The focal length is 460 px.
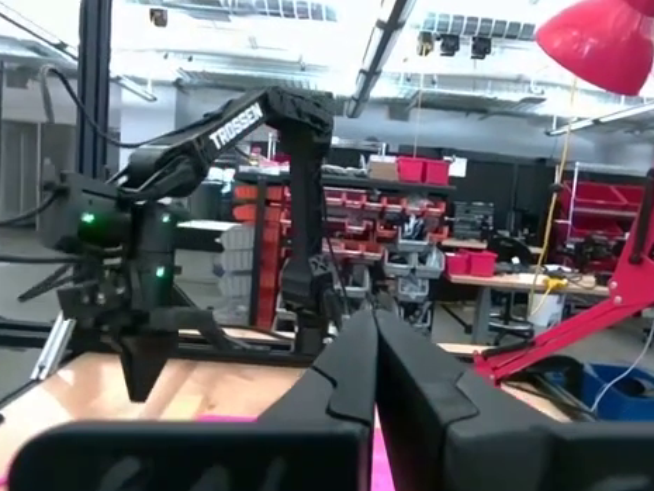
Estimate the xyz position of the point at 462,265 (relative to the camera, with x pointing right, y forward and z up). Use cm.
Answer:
(82.7, 275.8, -12.1)

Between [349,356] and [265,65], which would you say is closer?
[349,356]

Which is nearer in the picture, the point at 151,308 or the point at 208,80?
the point at 151,308

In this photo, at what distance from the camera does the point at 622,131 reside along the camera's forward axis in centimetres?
522.8

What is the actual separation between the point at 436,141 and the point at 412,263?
3088 millimetres

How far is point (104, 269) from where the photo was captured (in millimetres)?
443

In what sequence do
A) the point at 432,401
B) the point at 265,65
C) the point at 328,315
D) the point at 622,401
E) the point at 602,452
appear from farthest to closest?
the point at 265,65 → the point at 622,401 → the point at 328,315 → the point at 432,401 → the point at 602,452

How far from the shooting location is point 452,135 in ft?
17.61

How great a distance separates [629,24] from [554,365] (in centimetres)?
56.7

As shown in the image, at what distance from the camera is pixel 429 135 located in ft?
17.63

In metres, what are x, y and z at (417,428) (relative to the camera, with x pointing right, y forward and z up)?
(0.014, 0.068, -0.028)

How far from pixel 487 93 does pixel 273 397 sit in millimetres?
5248

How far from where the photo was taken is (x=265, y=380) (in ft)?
2.37

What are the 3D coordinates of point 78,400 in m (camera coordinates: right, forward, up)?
(-0.340, 0.610, -0.211)

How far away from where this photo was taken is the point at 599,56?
45.5 centimetres

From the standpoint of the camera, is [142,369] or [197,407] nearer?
[142,369]

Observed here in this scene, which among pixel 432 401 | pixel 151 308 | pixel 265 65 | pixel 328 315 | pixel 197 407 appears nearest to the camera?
pixel 432 401

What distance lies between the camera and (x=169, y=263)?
0.48 metres

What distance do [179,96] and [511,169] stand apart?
3928mm

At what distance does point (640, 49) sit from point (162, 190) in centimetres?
50.7

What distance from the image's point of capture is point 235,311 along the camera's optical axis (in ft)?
10.95

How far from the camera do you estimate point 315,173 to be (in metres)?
0.69

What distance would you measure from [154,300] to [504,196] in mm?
5185
